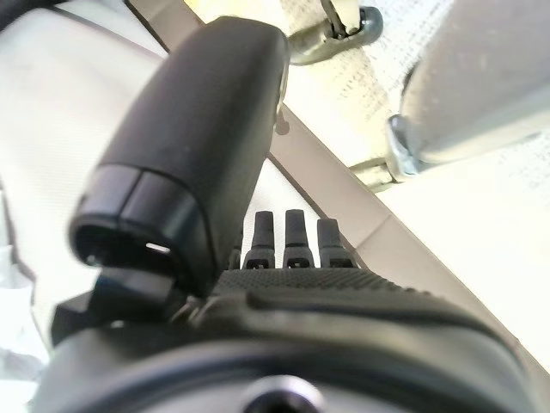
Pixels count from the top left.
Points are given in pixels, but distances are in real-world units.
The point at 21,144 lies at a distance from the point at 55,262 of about 0.13 m.
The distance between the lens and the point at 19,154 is 0.27 m.
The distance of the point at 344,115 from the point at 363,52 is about 0.12 m.
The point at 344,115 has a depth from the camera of 0.55 m.
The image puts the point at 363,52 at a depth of 0.52 m.
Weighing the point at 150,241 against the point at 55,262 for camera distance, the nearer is the point at 150,241.
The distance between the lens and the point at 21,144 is 0.27 m.
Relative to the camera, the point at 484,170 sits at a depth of 0.50 m.
